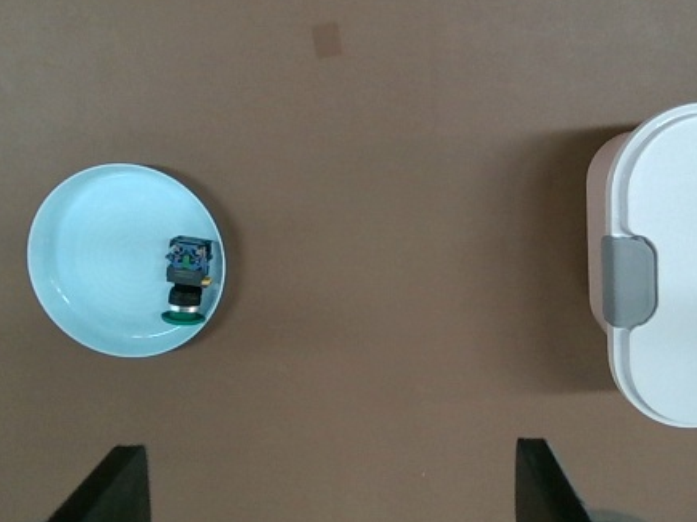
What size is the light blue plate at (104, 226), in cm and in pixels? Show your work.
Actual size ≈ 18.2 cm
Edges: (28, 260), (225, 260)
Size in pixels = 225 − 28 = 197 px
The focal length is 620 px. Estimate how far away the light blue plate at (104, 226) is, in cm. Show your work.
Depth = focal length × actual size ÷ size in pixels = 620 × 18.2 ÷ 197 = 57.3 cm
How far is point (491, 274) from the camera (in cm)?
59.2
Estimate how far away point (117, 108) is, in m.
0.568
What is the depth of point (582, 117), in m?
0.567
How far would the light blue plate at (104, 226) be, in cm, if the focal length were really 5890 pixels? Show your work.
Depth = focal length × actual size ÷ size in pixels = 5890 × 18.2 ÷ 197 = 544.2 cm
